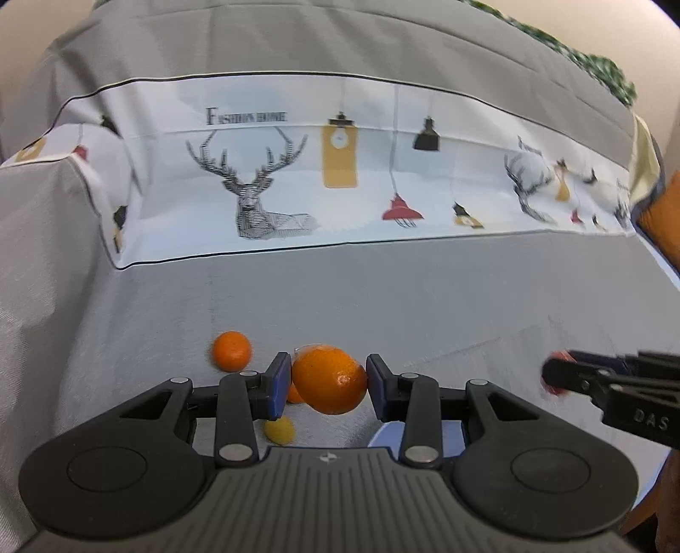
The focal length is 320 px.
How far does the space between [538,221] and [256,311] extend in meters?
0.66

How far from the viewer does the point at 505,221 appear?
23.26 inches

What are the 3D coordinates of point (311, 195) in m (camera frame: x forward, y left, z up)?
(0.513, 0.033, 0.146)

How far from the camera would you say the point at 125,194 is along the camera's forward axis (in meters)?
0.39

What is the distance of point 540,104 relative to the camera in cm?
53.2

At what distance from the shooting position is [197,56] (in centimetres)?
36.2

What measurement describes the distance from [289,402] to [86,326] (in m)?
0.24

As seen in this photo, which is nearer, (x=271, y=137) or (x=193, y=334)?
(x=193, y=334)

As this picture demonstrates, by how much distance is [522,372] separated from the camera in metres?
0.33

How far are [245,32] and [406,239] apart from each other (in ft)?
1.42

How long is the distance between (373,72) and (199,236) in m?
0.39

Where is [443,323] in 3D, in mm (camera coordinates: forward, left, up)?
(377, -141, -50)

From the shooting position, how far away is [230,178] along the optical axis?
1.547 ft

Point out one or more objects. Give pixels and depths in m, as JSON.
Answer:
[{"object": "yellow fruit", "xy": [280, 429], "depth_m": 0.243}]

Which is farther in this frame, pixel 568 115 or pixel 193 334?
pixel 568 115

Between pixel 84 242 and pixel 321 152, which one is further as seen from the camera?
pixel 321 152

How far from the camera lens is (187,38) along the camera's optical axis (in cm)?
34.0

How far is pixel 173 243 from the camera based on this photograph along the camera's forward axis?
418 millimetres
